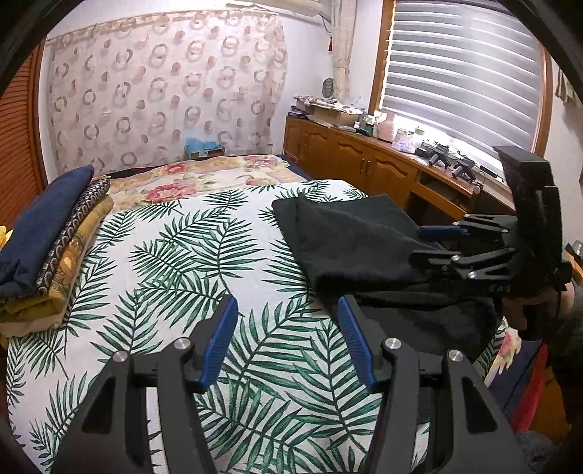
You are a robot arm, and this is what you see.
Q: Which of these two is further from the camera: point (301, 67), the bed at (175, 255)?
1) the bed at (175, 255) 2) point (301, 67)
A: 2
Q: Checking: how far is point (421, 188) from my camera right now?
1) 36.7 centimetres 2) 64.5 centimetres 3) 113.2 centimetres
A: 3
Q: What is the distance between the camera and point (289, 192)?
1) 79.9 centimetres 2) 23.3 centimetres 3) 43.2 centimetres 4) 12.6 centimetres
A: 3
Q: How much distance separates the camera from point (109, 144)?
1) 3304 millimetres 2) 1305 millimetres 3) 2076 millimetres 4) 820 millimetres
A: 2
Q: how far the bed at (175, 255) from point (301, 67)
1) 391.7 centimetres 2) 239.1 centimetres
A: 2
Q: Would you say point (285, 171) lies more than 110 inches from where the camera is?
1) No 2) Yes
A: 1
